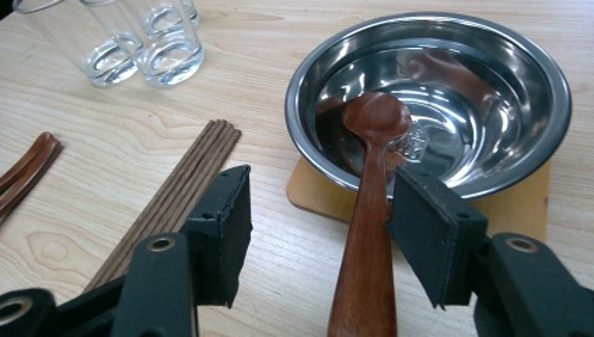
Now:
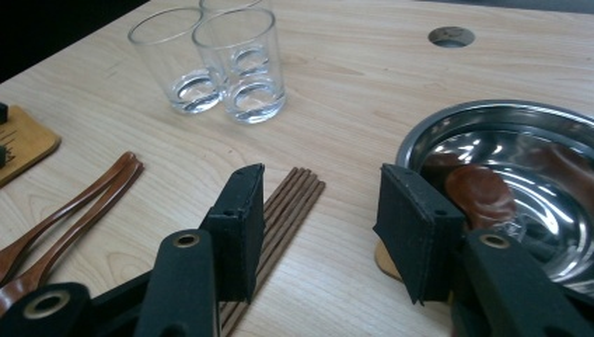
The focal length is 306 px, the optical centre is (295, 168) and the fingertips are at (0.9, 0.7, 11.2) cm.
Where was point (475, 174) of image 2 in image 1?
[372, 102]
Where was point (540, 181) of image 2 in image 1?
[429, 89]
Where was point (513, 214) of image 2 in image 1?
[414, 129]
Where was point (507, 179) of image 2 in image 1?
[402, 96]
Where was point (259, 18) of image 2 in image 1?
out of view
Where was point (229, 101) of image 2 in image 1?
[144, 66]
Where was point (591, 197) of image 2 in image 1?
[473, 89]
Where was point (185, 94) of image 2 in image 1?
[102, 65]
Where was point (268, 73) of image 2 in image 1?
[184, 32]
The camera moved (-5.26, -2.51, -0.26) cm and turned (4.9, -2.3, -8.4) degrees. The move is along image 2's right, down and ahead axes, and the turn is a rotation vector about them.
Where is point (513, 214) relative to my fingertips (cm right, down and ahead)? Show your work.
Match in image 1: (414, 129)
Lens distortion: small
Corrected for the turn = (414, 129) rotated by (-4.9, 2.3, 8.4) degrees = (430, 174)
Parallax in x = 430 − 513 = -83 px
Pixels from centre = 430 − 295 = 135 px
Depth = (focal length × move right − pixels from centre × move ahead) / parallax = (306 × (-5.26) − 135 × (-0.26)) / (-83) = (-1609.56 − (-35.1)) / (-83) = -1574.46 / (-83) = 19.0 cm
Right of the camera = (x − centre x) × depth / focal length = (513 − 295) × 19.0 / 306 = 13.5 cm
Down from the camera = (y − centre y) × depth / focal length = (214 − 168) × 19.0 / 306 = 2.9 cm
From the fingertips = (right, down, depth) − fingertips = (13.5, 2.9, 19.0) − (0.9, 0.7, 11.2) = (12.6, 2.2, 7.8) cm
Would the fingertips close on that exact spot? no
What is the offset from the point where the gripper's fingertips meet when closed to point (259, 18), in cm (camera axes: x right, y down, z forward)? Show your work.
Match in image 1: out of view, so can't triangulate
Estimated depth ≈ 27.9 cm
Right of the camera = (x − centre x) × depth / focal length = (259 − 295) × 27.9 / 306 = -3.3 cm
Down from the camera = (y − centre y) × depth / focal length = (18 − 168) × 27.9 / 306 = -13.7 cm
From the fingertips = (right, down, depth) − fingertips = (-3.3, -13.7, 27.9) − (0.9, 0.7, 11.2) = (-4.2, -14.4, 16.7) cm
Would the fingertips close on that exact spot? no
